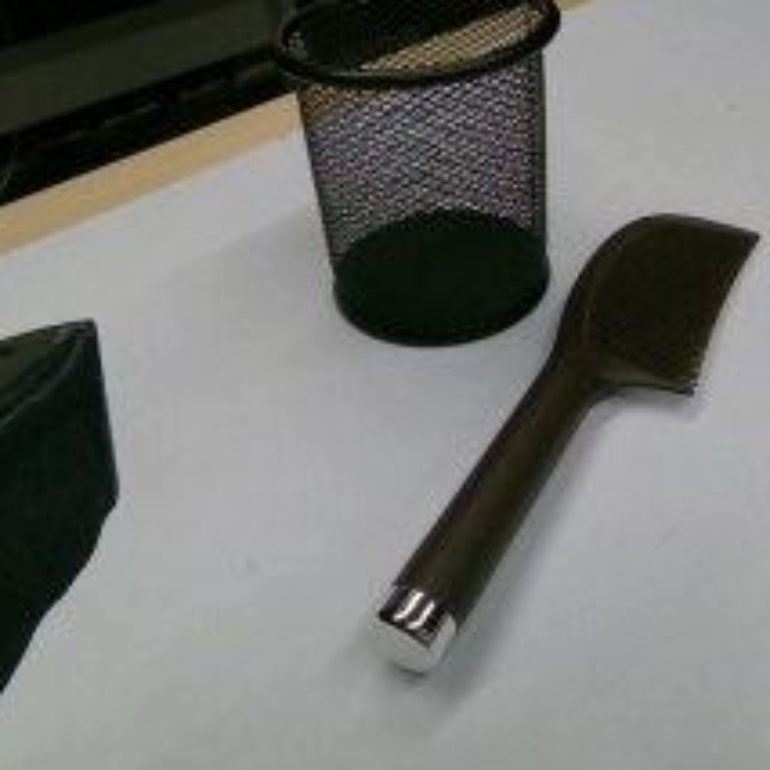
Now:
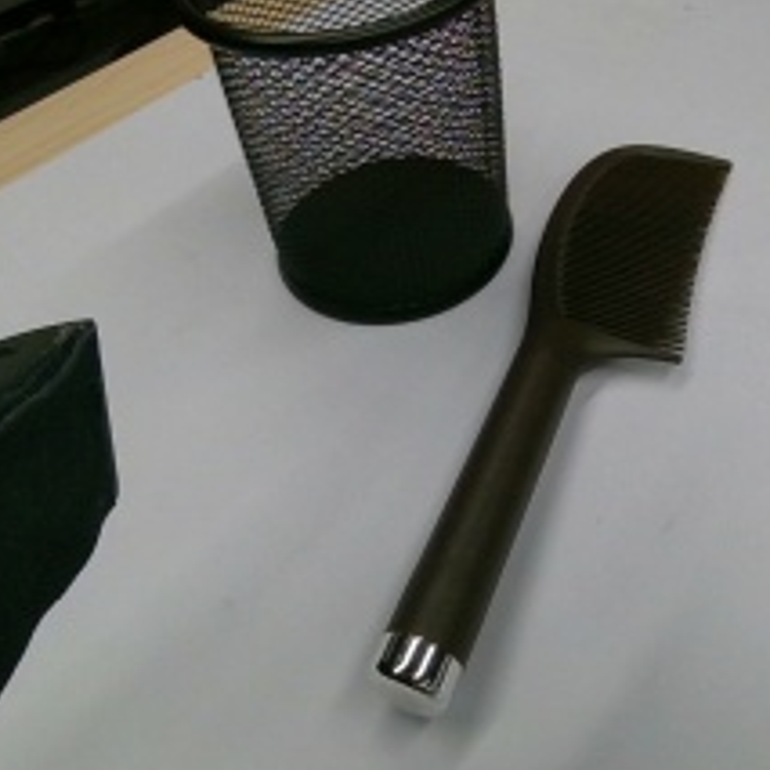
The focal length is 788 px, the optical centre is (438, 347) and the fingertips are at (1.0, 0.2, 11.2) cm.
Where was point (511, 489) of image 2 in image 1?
[520, 483]
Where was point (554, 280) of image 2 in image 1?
[582, 315]
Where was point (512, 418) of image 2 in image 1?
[528, 425]
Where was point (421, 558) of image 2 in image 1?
[430, 531]
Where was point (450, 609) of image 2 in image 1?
[451, 573]
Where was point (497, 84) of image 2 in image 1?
[542, 137]
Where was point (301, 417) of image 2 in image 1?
[339, 419]
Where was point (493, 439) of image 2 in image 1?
[507, 441]
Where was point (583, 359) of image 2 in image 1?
[601, 384]
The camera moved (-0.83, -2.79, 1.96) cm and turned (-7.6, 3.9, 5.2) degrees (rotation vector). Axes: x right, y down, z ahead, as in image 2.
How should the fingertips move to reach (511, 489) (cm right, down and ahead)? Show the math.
Match in image 1: (520, 483)
Lens distortion: small
Without the rotation = (520, 483) rotated by (7.6, -3.9, -5.2) degrees = (472, 371)
Shift in y = 371 - 489 = -118 px
Pixels from centre = 371 - 347 = 24 px
Depth = (focal length * move down - pixels from centre * move ahead) / shift = (788 * (-2.79) - 24 * 1.96) / (-118) = (-2198.52 - 47.04) / (-118) = -2245.56 / (-118) = 19.0 cm
Right of the camera = (x - centre x) * depth / focal length = (511 - 438) * 19.0 / 788 = 1.8 cm
Down from the camera = (y - centre y) * depth / focal length = (489 - 347) * 19.0 / 788 = 3.4 cm
From the fingertips = (right, down, depth) - fingertips = (1.8, 3.4, 19.0) - (1.0, 0.2, 11.2) = (0.8, 3.2, 7.8) cm
Between the fingers? no
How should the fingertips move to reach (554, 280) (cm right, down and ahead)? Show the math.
Match in image 1: (582, 315)
Lens distortion: small
Without the rotation = (582, 315) rotated by (7.6, -3.9, -5.2) degrees = (521, 199)
Shift in y = 199 - 280 = -81 px
Pixels from centre = 199 - 347 = -148 px
Depth = (focal length * move down - pixels from centre * move ahead) / shift = (788 * (-2.79) - (-148) * 1.96) / (-81) = (-2198.52 - (-290.08)) / (-81) = -1908.44 / (-81) = 23.6 cm
Right of the camera = (x - centre x) * depth / focal length = (554 - 438) * 23.6 / 788 = 3.5 cm
Down from the camera = (y - centre y) * depth / focal length = (280 - 347) * 23.6 / 788 = -2.0 cm
From the fingertips = (right, down, depth) - fingertips = (3.5, -2.0, 23.6) - (1.0, 0.2, 11.2) = (2.5, -2.2, 12.4) cm
Between the fingers? no
